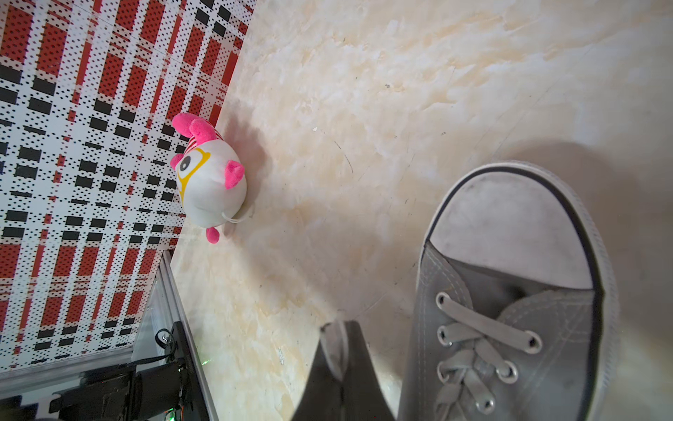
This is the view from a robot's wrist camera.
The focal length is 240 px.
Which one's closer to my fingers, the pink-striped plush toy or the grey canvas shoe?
the grey canvas shoe
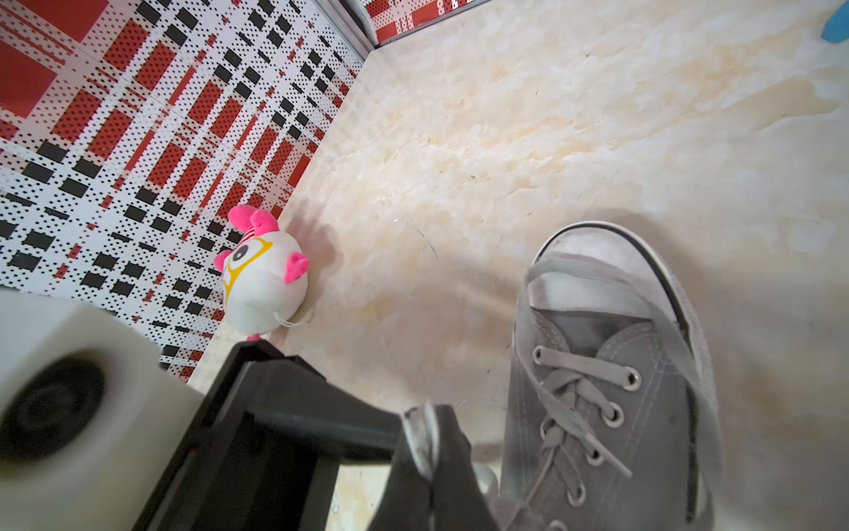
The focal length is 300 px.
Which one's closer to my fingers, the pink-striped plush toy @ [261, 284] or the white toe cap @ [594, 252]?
the white toe cap
